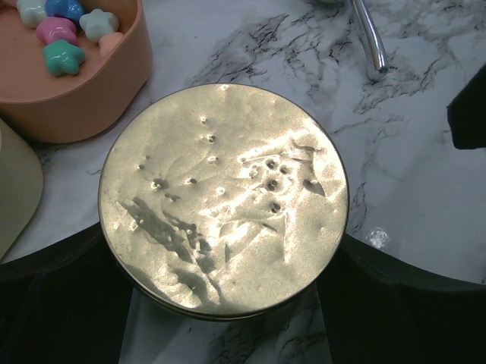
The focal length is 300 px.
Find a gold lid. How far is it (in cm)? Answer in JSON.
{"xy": [225, 200], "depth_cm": 9.5}
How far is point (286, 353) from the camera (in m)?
0.138
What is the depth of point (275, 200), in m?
0.096
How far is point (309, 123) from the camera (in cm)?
10.9
